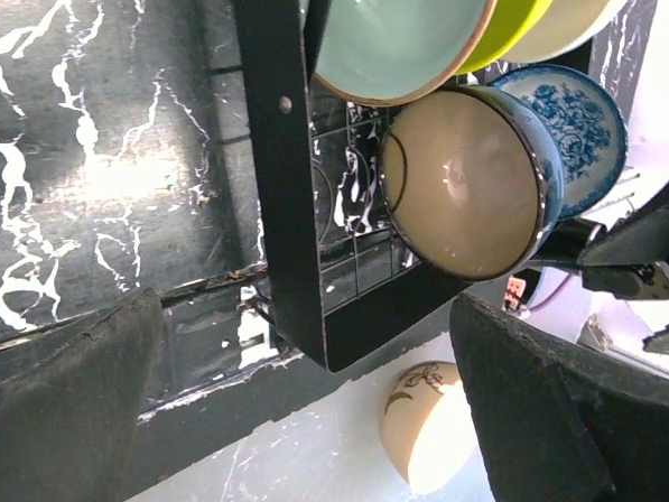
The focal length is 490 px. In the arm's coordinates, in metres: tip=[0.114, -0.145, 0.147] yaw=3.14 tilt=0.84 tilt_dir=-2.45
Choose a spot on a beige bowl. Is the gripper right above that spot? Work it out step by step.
Beige bowl: at (427, 431)
Spot straight below the gripper: (133, 197)
Error right in the picture ≈ 0.183 m
Error up in the picture ≈ -0.217 m
Picture right, in the arm's axes = (cos(yaw), sin(yaw)) = (cos(3.14), sin(3.14)) = (-1.000, 0.002)
Picture up, in the arm's axes = (-sin(yaw), cos(yaw)) = (-0.002, -1.000)
Move = error right · picture right + error up · picture up = 0.183 · (-1.000, 0.002) + (-0.217) · (-0.002, -1.000) = (-0.183, 0.217) m
Goal = tip + move = (0.114, -0.145) + (-0.183, 0.217) = (-0.069, 0.072) m
Length of the move = √((-0.183)² + 0.217²) = 0.284 m
Lined up (within 0.02 m)? 0.284 ≥ 0.02, so no
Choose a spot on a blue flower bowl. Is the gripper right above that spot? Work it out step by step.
Blue flower bowl: at (563, 95)
Spot straight below the gripper: (133, 197)
Error right in the picture ≈ 0.283 m
Error up in the picture ≈ 0.039 m
Picture right, in the arm's axes = (cos(yaw), sin(yaw)) = (cos(3.14), sin(3.14)) = (-1.000, 0.002)
Picture up, in the arm's axes = (-sin(yaw), cos(yaw)) = (-0.002, -1.000)
Move = error right · picture right + error up · picture up = 0.283 · (-1.000, 0.002) + 0.039 · (-0.002, -1.000) = (-0.283, -0.038) m
Goal = tip + move = (0.114, -0.145) + (-0.283, -0.038) = (-0.169, -0.183) m
Length of the move = √((-0.283)² + (-0.038)²) = 0.286 m
Lined up (within 0.02 m)? 0.286 ≥ 0.02, so no
